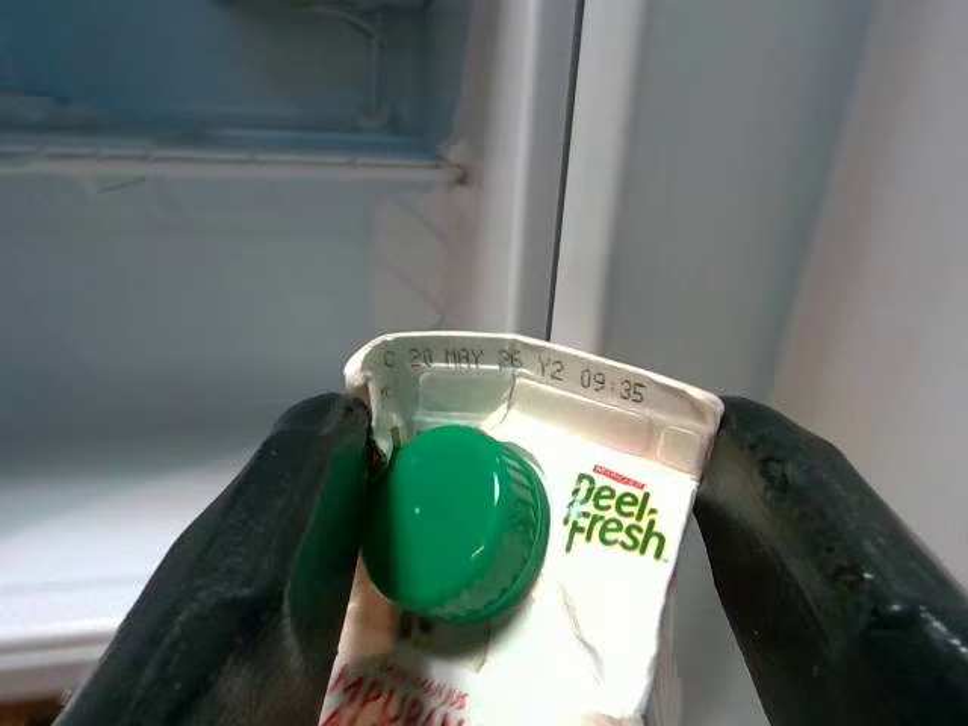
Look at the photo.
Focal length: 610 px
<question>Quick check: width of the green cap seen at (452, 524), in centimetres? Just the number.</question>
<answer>2.7</answer>
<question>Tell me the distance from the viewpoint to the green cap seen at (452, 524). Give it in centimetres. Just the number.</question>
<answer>8.5</answer>
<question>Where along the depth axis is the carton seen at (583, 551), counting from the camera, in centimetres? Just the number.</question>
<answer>9.0</answer>
